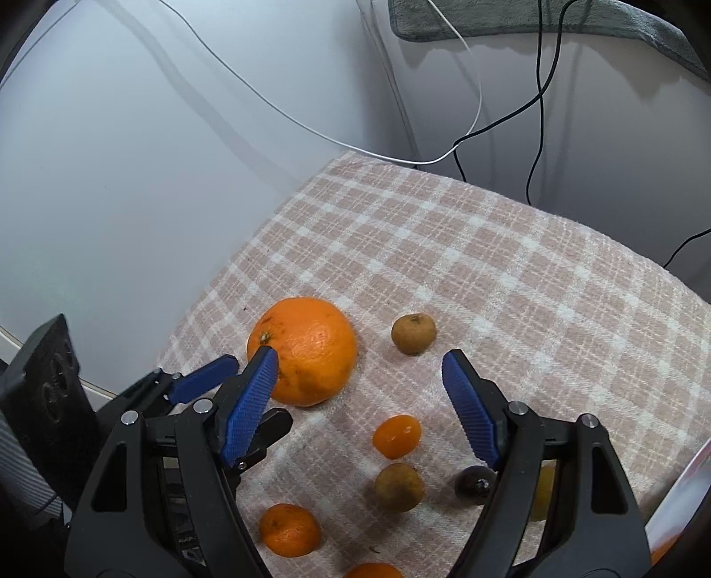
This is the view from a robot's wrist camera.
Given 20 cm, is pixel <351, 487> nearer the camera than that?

Yes.

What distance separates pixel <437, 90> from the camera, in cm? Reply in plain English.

Looks like 31.2 cm.

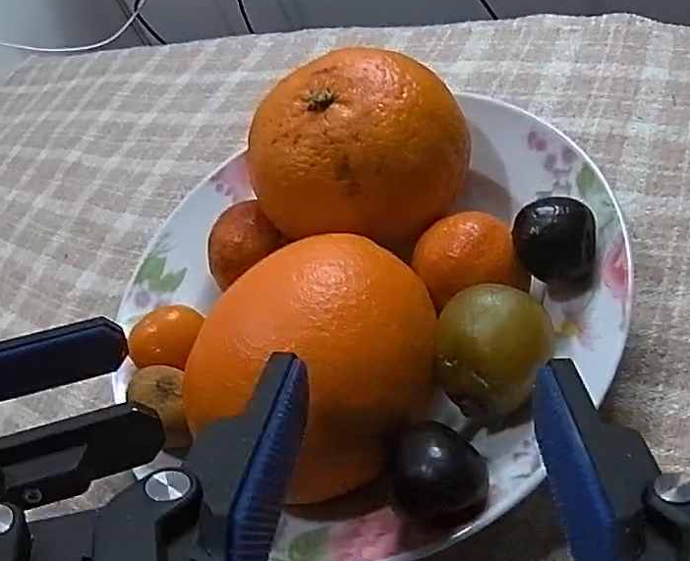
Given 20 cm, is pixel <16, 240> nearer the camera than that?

No.

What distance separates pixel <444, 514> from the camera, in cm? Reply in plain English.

Looks like 13.2 cm.

